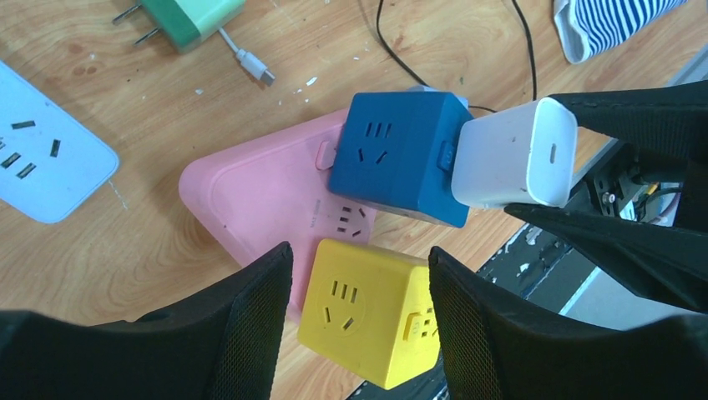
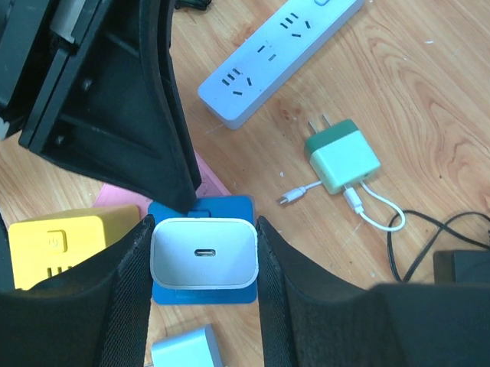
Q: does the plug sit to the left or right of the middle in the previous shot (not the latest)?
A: left
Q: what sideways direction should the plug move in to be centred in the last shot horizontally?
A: left
